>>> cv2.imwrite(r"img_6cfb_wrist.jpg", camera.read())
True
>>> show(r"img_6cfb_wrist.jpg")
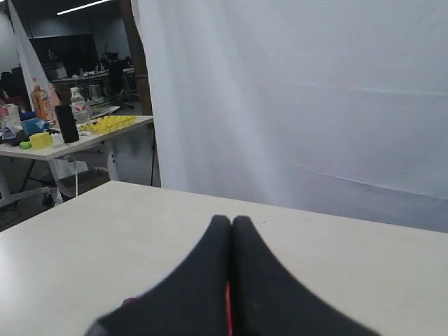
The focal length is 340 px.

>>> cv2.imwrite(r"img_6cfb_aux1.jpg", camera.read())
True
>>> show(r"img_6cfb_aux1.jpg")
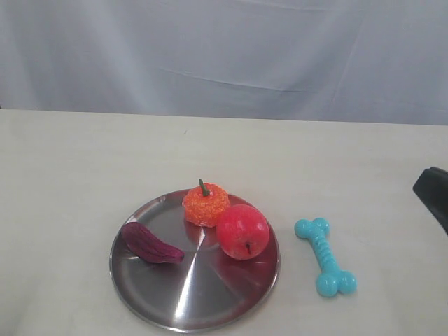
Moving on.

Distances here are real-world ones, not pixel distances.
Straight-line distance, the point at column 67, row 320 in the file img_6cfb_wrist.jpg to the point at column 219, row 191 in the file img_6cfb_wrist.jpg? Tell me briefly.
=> About 72.6 centimetres apart.
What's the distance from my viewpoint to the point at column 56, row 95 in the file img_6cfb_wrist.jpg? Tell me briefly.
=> Roughly 193.7 centimetres from the viewpoint.
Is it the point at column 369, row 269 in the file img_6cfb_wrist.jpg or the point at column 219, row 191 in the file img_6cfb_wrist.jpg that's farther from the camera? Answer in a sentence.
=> The point at column 219, row 191 in the file img_6cfb_wrist.jpg is further.
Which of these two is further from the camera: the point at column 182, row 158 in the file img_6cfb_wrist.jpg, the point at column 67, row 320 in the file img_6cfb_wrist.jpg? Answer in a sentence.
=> The point at column 182, row 158 in the file img_6cfb_wrist.jpg is further away.
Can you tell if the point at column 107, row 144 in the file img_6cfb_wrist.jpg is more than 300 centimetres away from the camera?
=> Nope
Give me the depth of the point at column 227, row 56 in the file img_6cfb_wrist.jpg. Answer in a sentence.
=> Its depth is about 103.9 centimetres.
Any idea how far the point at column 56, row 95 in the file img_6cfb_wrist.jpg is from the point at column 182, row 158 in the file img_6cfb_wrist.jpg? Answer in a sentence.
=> I get 111.8 centimetres.
